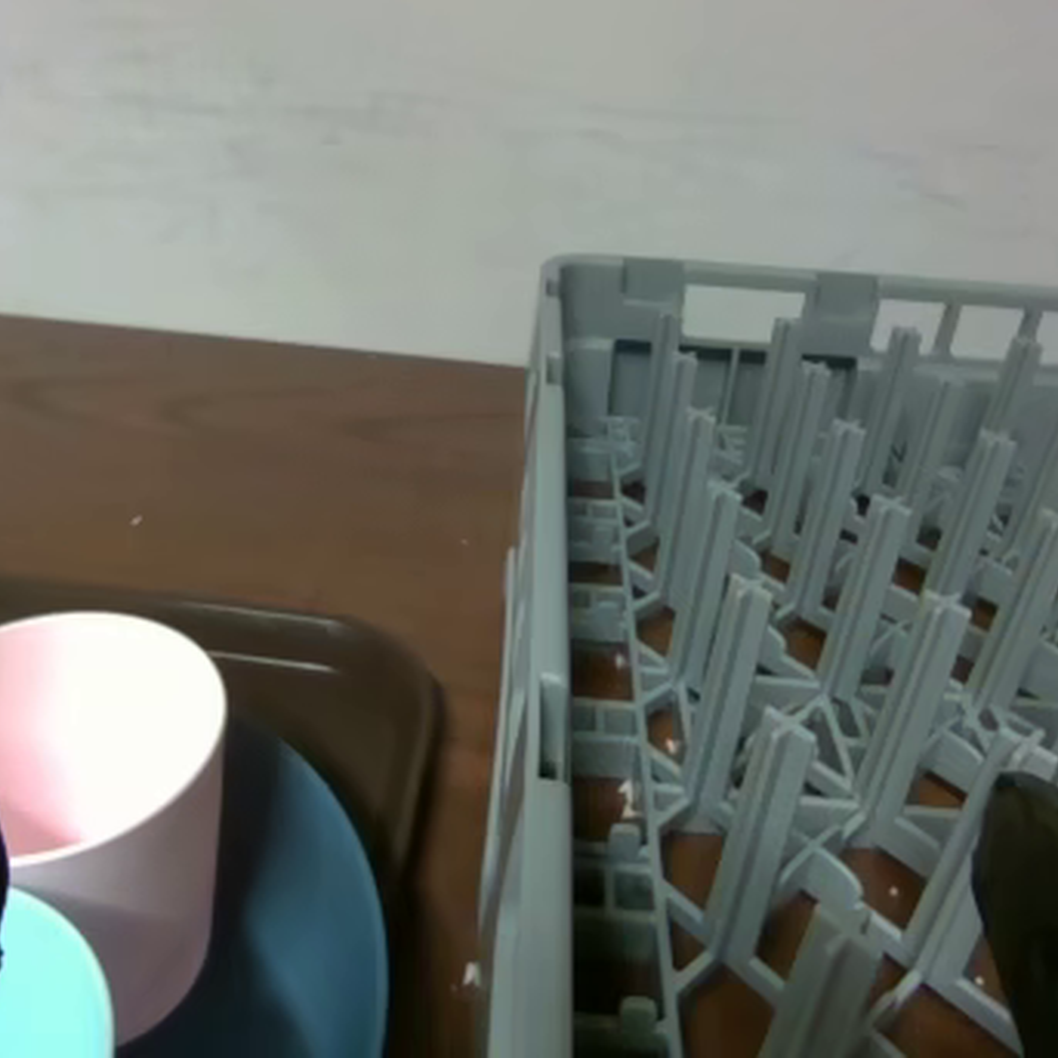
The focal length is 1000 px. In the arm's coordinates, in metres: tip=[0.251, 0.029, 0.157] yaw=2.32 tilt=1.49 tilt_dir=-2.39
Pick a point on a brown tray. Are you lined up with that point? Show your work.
Brown tray: at (334, 689)
Where the gripper would land if lowered straight down: below the image
Gap right in the image: about -0.044 m
Gap up in the image: about 0.211 m
Image right, in the arm's axes = (cos(yaw), sin(yaw)) = (cos(2.32), sin(2.32)) = (-0.681, 0.732)
Image up, in the arm's axes = (-sin(yaw), cos(yaw)) = (-0.732, -0.681)
Move = gap right * image right + gap up * image up = -0.044 * (-0.681, 0.732) + 0.211 * (-0.732, -0.681) = (-0.124, -0.176) m
New position = tip + move = (0.251, 0.029) + (-0.124, -0.176) = (0.127, -0.147) m
Distance to move = sqrt((-0.124)^2 + (-0.176)^2) = 0.215 m
Lined up (within 0.02 m)? 0.215 >= 0.02, so no
